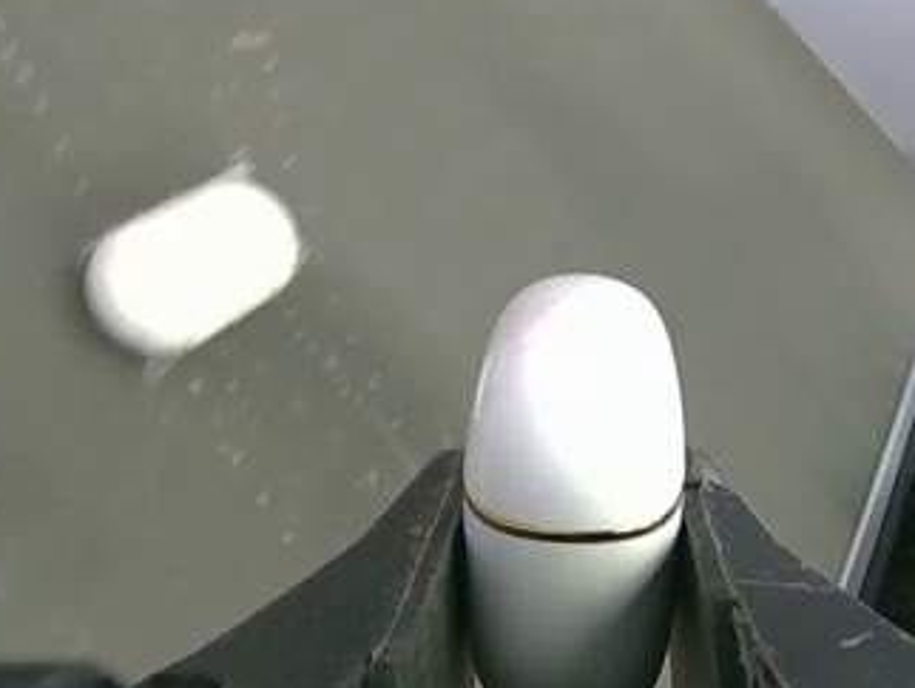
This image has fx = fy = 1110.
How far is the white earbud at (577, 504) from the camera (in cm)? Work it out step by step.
Real span ≈ 2.2 cm
Edge pixels: (464, 504), (680, 504)
Span in pixels = 680 − 464 = 216 px
Depth = focal length × real span ÷ span in pixels = 1110 × 2.2 ÷ 216 = 11.3 cm
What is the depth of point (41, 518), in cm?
28.2
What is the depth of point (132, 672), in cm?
28.0
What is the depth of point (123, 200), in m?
0.335
